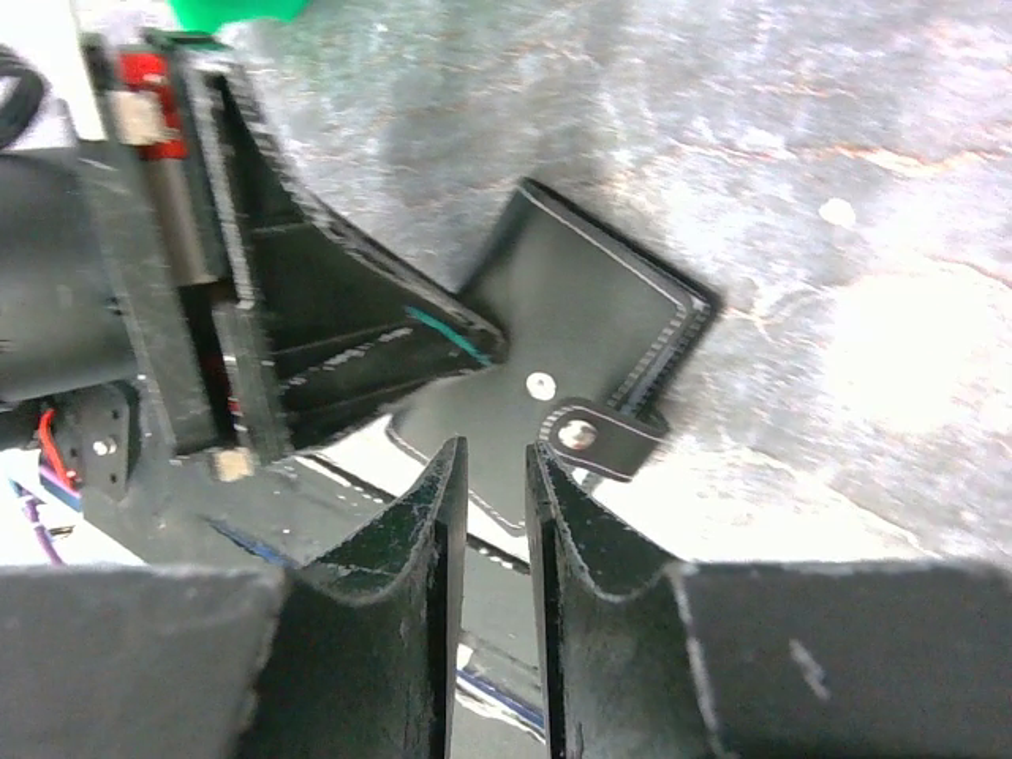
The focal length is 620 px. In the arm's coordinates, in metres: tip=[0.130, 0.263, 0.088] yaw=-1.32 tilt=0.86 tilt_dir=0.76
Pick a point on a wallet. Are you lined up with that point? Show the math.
Wallet: at (603, 323)
Going straight down, the gripper lands at: (572, 415)
Error right in the image: about 0.005 m
Error up in the image: about 0.028 m
Image right, in the arm's axes = (cos(yaw), sin(yaw)) = (cos(-1.32), sin(-1.32)) = (0.248, -0.969)
Image up, in the arm's axes = (-sin(yaw), cos(yaw)) = (0.969, 0.248)
Move = error right * image right + error up * image up = 0.005 * (0.248, -0.969) + 0.028 * (0.969, 0.248) = (0.028, 0.002) m
New position = tip + move = (0.130, 0.263) + (0.028, 0.002) = (0.158, 0.265) m
Length of the move = sqrt(0.028^2 + 0.002^2) = 0.028 m
Lined up (within 0.02 m)? 0.028 >= 0.02, so no
